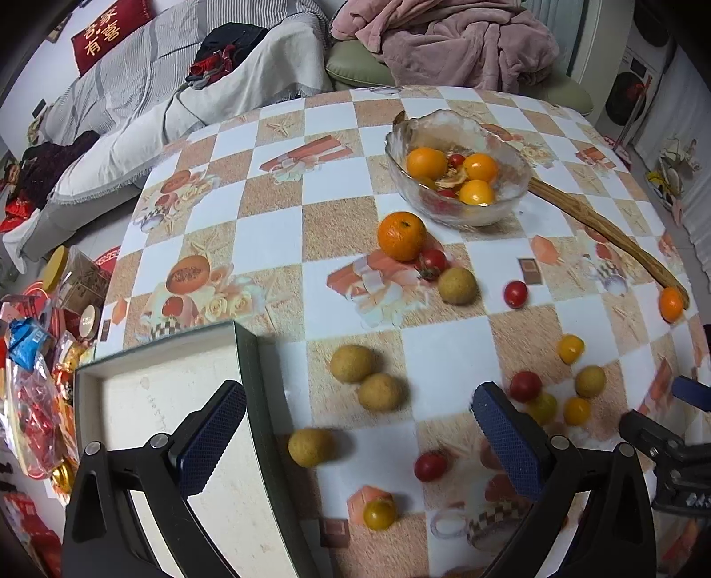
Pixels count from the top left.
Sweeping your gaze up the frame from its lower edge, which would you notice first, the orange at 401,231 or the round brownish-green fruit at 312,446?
The round brownish-green fruit
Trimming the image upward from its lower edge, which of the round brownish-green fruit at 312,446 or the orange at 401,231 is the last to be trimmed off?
The orange
